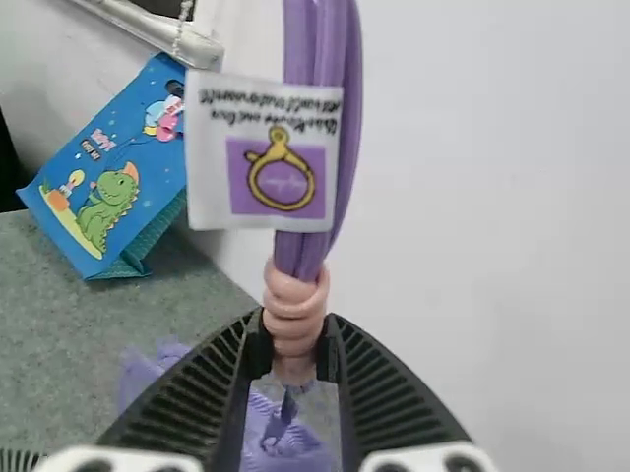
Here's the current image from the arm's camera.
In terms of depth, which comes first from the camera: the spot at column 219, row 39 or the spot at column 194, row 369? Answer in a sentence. From the camera's viewpoint, the closer of the spot at column 219, row 39 and the spot at column 194, row 369 is the spot at column 194, row 369.
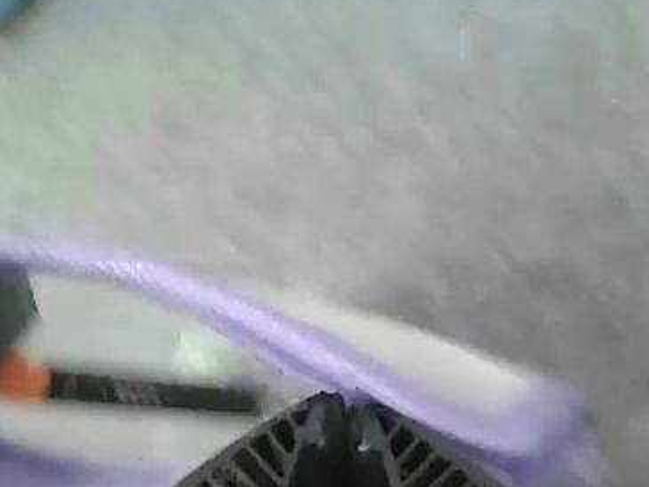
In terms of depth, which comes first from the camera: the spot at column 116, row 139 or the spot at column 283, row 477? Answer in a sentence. From the camera's viewpoint, the closer of the spot at column 116, row 139 and the spot at column 283, row 477 is the spot at column 283, row 477.
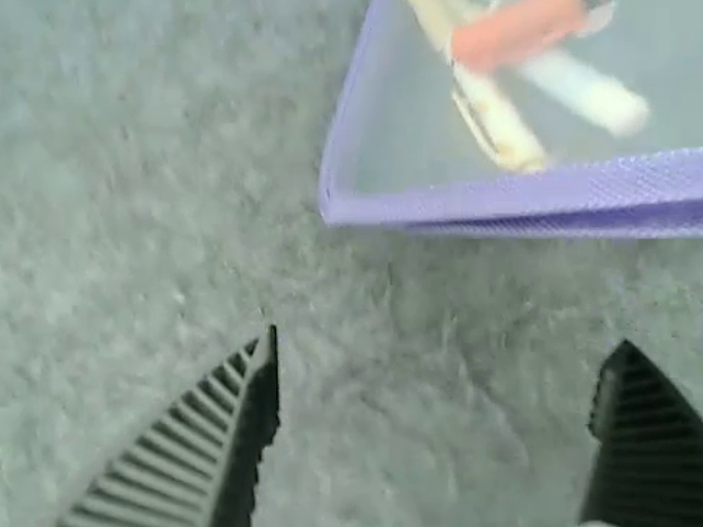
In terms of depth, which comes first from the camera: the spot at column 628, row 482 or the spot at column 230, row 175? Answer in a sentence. From the camera's viewpoint, the closer of the spot at column 628, row 482 and the spot at column 230, row 175 is the spot at column 628, row 482.
